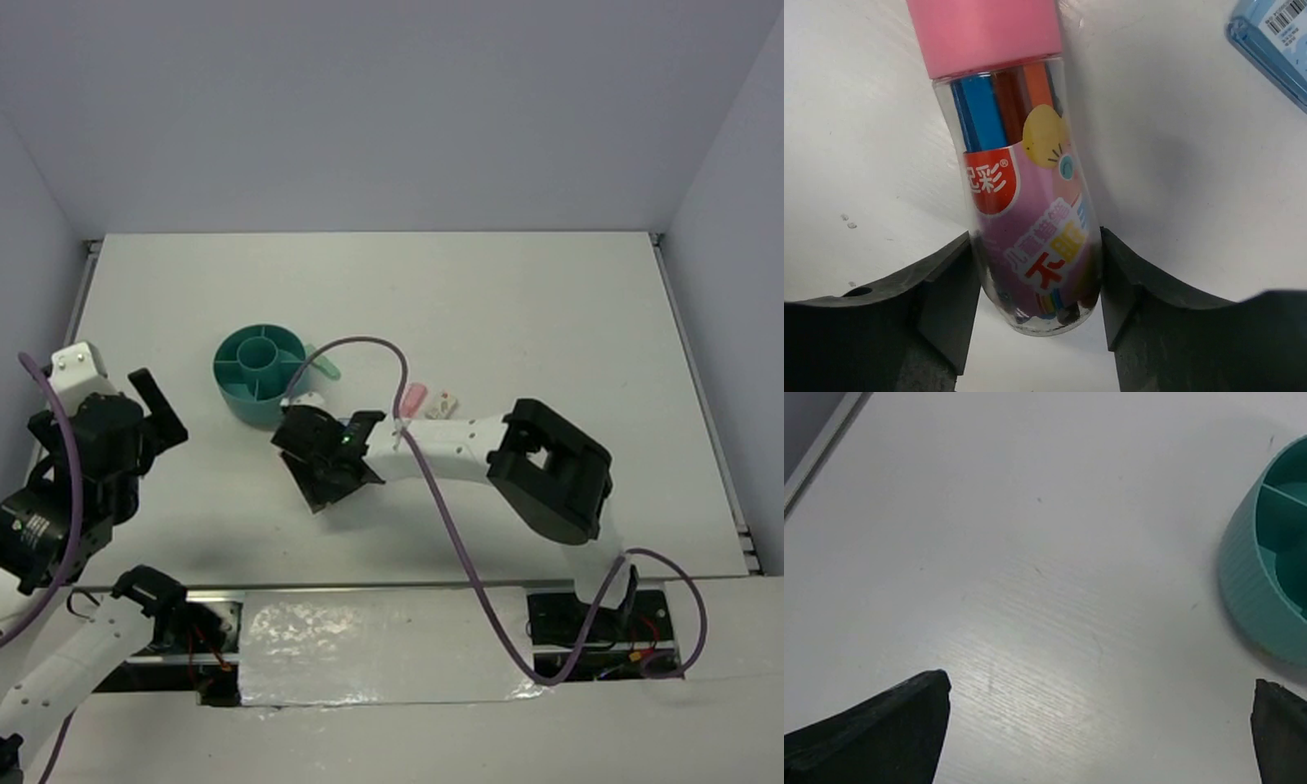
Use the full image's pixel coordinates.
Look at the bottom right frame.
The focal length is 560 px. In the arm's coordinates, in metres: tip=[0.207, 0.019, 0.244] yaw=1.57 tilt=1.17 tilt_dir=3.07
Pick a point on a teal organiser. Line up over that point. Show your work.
Teal organiser: at (1290, 623)
Going straight down, the gripper lands at: (1057, 747)
Gap right in the picture ≈ 0.137 m
Gap up in the picture ≈ 0.072 m
Picture right, in the arm's axes = (cos(yaw), sin(yaw)) = (cos(1.57), sin(1.57)) = (0.001, 1.000)
Picture up, in the arm's axes = (-sin(yaw), cos(yaw)) = (-1.000, 0.001)
Move = gap right × picture right + gap up × picture up = 0.137 × (0.001, 1.000) + 0.072 × (-1.000, 0.001) = (-0.072, 0.137) m
New position = tip + move = (0.207, 0.019) + (-0.072, 0.137) = (0.135, 0.156) m
Distance to move = √((-0.072)² + 0.137²) = 0.155 m
Lined up before moving (within 0.02 m)? 0.155 ≥ 0.02, so no
